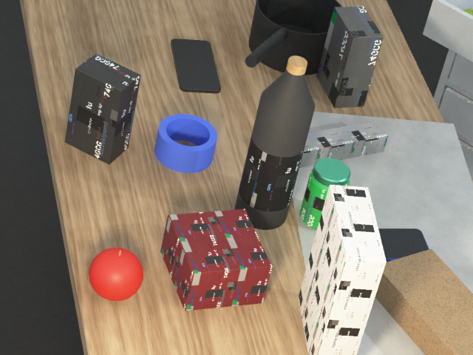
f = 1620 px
By my estimate, the bottle @ (276, 147) is 2.57 metres from the camera.
Looking through the camera, the box @ (341, 273) is about 2.31 metres away.
Comparing how far the phone @ (195, 66) and point (106, 316) are from the camera, the farther is the phone @ (195, 66).
Measured from the camera, point (261, 7) is 3.10 metres away.
In this image, the depth of point (295, 219) is roughly 2.72 metres.
The distance from point (295, 219) to the phone @ (195, 66) is 0.43 metres.
